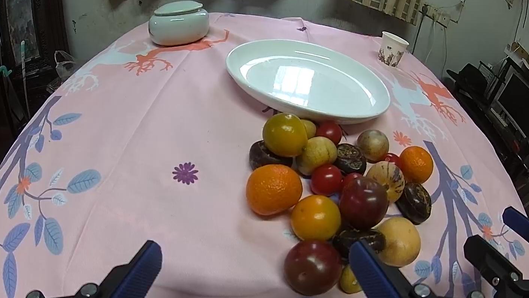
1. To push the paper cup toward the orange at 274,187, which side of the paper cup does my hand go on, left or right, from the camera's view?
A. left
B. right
B
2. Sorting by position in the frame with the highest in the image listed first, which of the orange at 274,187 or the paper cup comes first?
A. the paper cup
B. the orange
A
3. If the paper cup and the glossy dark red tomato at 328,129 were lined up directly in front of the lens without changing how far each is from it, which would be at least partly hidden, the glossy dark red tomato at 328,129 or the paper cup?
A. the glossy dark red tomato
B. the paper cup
B
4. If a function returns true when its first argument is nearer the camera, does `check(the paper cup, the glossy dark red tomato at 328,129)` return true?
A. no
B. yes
A
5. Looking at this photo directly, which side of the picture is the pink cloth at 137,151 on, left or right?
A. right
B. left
B
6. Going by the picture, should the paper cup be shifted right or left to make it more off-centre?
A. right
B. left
A
